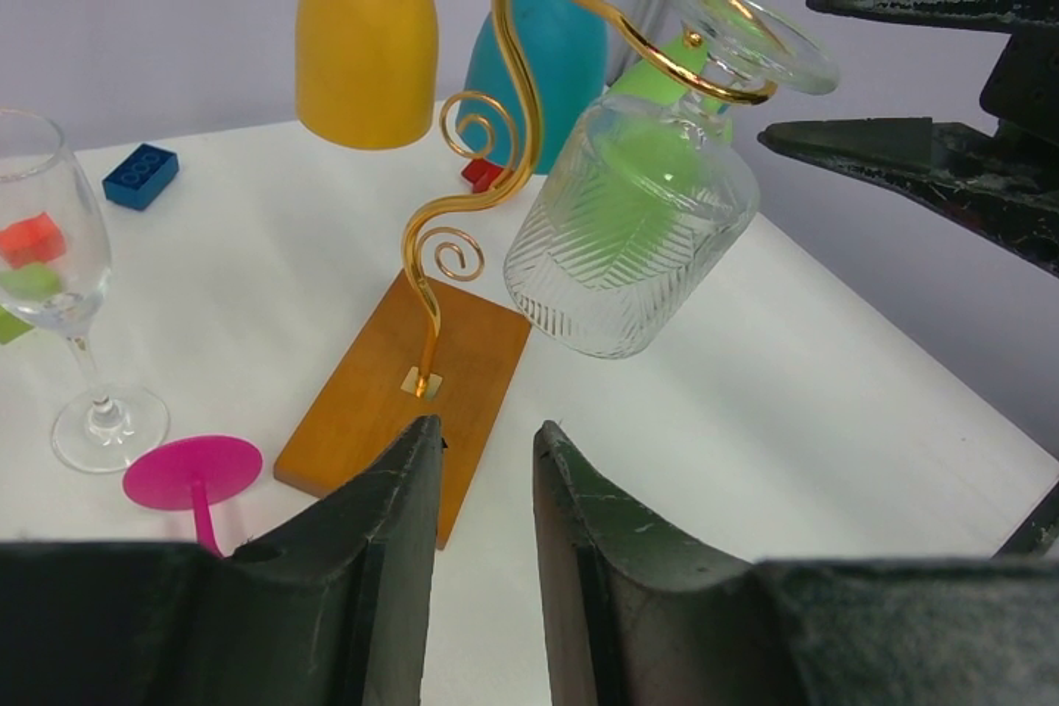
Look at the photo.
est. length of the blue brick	67 mm
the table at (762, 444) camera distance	529 mm
